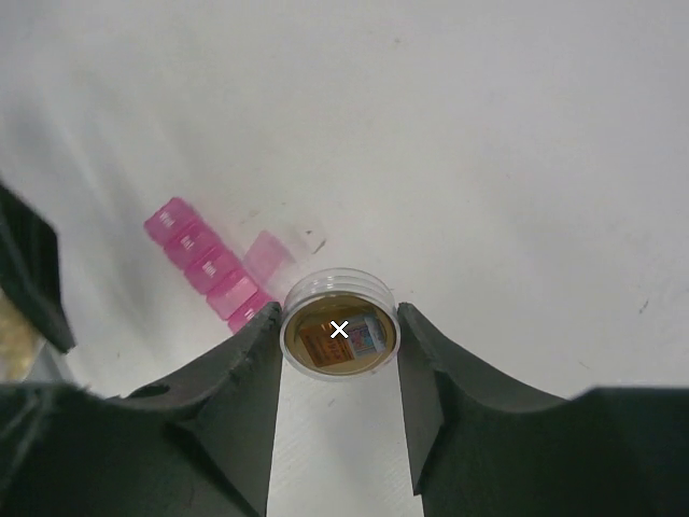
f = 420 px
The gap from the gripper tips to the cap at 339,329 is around 1.7 cm.
